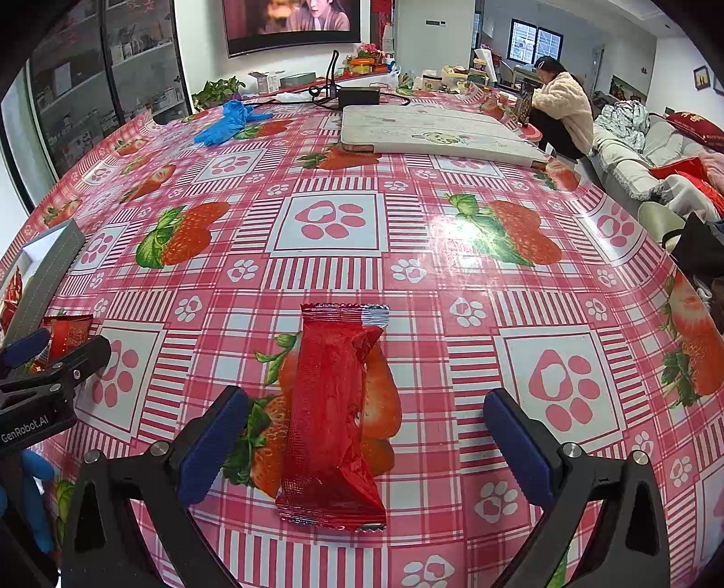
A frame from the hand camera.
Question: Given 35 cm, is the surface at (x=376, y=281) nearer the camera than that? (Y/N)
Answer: Y.

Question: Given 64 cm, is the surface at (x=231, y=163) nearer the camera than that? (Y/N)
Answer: Y.

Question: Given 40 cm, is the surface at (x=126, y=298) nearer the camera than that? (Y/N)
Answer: Y.

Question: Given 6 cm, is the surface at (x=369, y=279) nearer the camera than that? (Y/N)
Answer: N.

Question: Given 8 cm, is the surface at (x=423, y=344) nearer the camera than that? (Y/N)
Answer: N.

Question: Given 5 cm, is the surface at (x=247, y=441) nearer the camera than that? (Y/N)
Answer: N.

